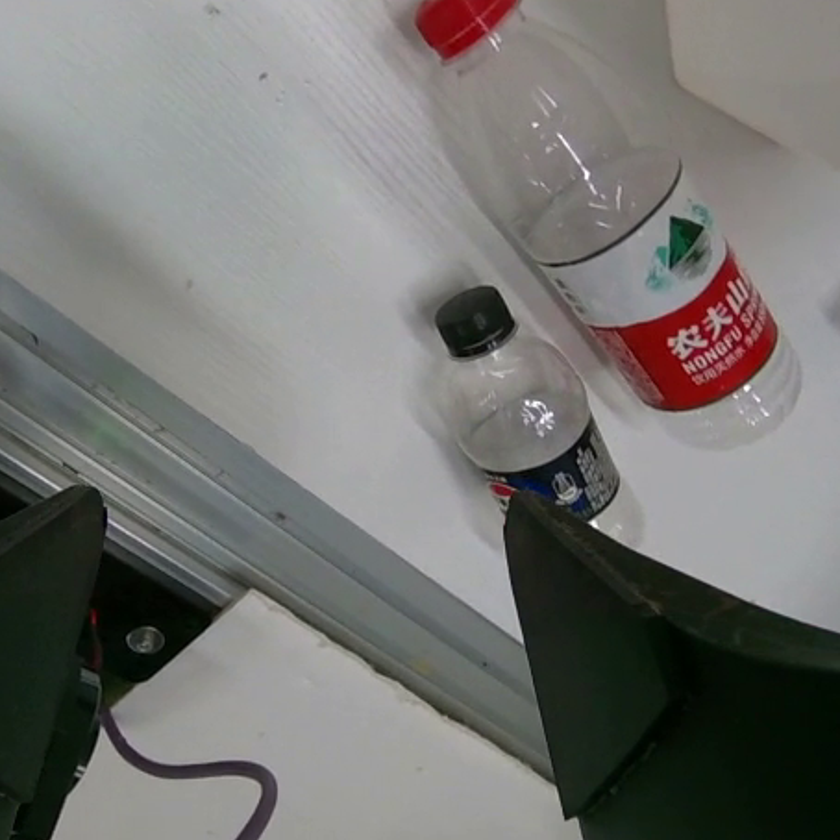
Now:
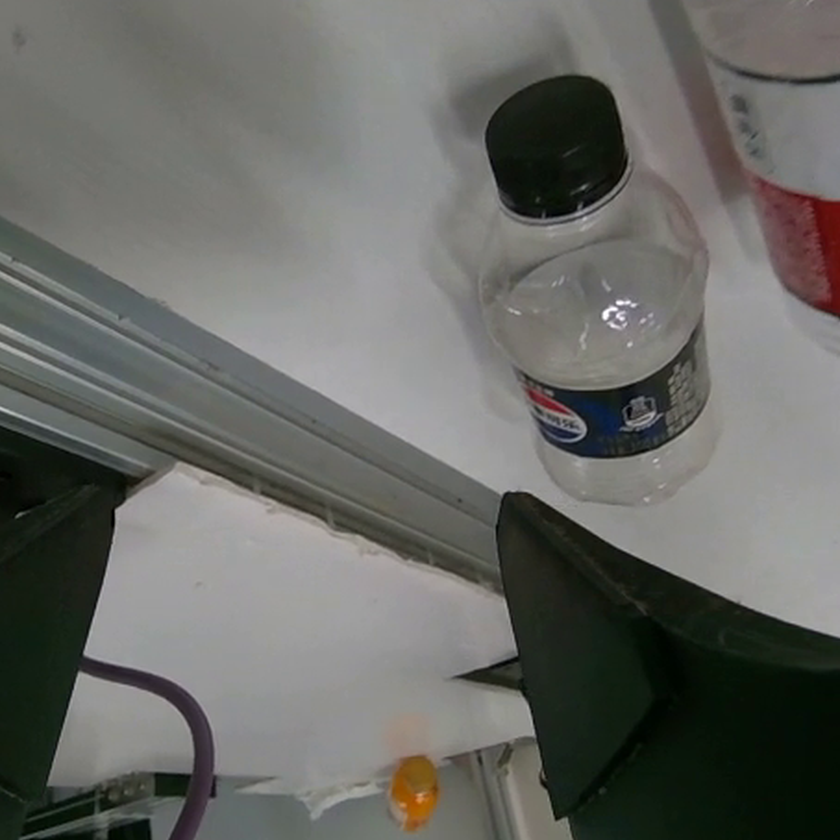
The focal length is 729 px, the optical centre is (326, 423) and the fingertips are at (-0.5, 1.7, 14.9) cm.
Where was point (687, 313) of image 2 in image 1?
[576, 413]
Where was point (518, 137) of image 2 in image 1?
[450, 312]
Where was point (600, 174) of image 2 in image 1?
[497, 328]
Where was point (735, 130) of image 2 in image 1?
[569, 302]
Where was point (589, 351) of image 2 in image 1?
[517, 439]
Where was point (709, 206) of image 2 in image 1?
[595, 369]
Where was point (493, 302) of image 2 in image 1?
[457, 421]
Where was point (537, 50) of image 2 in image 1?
[459, 279]
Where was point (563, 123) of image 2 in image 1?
[472, 302]
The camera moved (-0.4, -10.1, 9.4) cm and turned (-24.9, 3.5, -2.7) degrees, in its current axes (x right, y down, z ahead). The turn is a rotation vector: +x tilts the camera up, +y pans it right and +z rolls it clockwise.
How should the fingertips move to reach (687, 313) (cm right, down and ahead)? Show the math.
Match in image 1: (576, 413)
Lens distortion: small
Corrected for the turn = (576, 413) rotated by (24.9, -3.5, 2.7) degrees = (558, 89)
Disparity in y = 89 - 313 = -224 px
Pixels from centre = 89 - 423 = -334 px
Depth = (focal length × move down - pixels from centre × move ahead) / disparity = (729 × (-10.1) - (-334) × 9.4) / (-224) = (-7362.9 - (-3139.6)) / (-224) = -4223.3 / (-224) = 18.9 cm
Right of the camera = (x - centre x) × depth / focal length = (687 - 326) × 18.9 / 729 = 9.4 cm
Down from the camera = (y - centre y) × depth / focal length = (313 - 423) × 18.9 / 729 = -2.9 cm
Offset = (right, down, depth) - fingertips = (9.4, -2.9, 18.9) - (-0.5, 1.7, 14.9) = (9.9, -4.6, 4.0) cm
If I closed now, would that point be between the fingertips? no
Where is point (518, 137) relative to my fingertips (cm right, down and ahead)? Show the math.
Match in image 1: (450, 312)
Lens distortion: small
Corrected for the turn = (450, 312) rotated by (24.9, -3.5, 2.7) degrees = (437, -51)
Disparity in y = -51 - 137 = -188 px
Pixels from centre = -51 - 423 = -474 px
Depth = (focal length × move down - pixels from centre × move ahead) / disparity = (729 × (-10.1) - (-474) × 9.4) / (-188) = (-7362.9 - (-4455.6)) / (-188) = -2907.3 / (-188) = 15.5 cm
Right of the camera = (x - centre x) × depth / focal length = (518 - 326) × 15.5 / 729 = 4.1 cm
Down from the camera = (y - centre y) × depth / focal length = (137 - 423) × 15.5 / 729 = -6.1 cm
Offset = (right, down, depth) - fingertips = (4.1, -6.1, 15.5) - (-0.5, 1.7, 14.9) = (4.6, -7.8, 0.6) cm
If I closed now, would that point be between the fingertips? no
